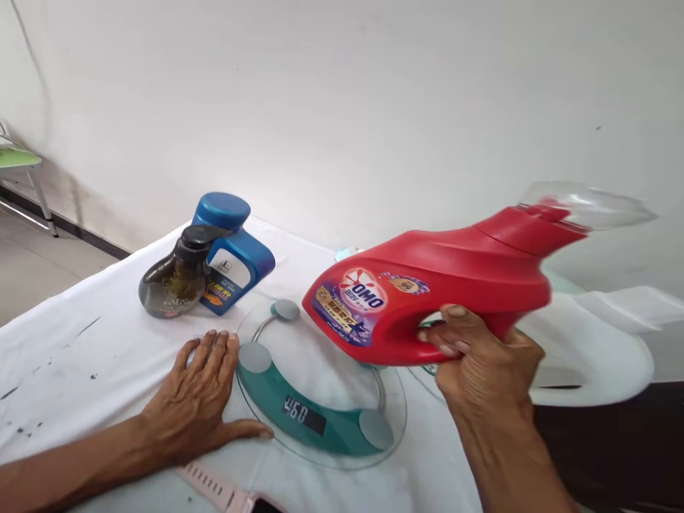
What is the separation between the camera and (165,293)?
19.8 centimetres

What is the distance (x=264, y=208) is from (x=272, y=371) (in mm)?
539

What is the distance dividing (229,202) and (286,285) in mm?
302

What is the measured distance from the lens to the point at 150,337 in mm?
241

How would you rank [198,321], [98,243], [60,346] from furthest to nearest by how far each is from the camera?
[98,243]
[198,321]
[60,346]

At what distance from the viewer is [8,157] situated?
379 mm

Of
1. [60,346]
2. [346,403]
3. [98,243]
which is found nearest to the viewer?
[60,346]

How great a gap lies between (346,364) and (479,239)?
0.307 metres

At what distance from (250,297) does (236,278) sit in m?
0.148

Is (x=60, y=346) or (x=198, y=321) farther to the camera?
(x=198, y=321)

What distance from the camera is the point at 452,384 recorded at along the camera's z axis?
29.6 cm

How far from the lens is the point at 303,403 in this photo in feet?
1.023

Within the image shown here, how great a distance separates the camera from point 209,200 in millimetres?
210

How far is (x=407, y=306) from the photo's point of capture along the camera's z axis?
0.976ft

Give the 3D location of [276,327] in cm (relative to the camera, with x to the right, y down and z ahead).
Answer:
(-10.0, 15.9, 38.5)

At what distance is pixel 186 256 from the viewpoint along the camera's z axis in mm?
187

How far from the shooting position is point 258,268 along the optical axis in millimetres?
252

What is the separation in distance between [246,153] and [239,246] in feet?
1.866

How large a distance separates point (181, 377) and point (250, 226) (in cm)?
46.4

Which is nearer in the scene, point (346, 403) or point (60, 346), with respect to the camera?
point (60, 346)

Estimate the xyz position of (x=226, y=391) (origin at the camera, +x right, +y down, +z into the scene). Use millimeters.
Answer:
(-120, 206, 238)

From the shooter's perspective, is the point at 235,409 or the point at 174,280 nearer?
the point at 174,280

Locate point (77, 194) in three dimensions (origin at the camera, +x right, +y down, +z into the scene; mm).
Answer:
(-1009, -346, 578)
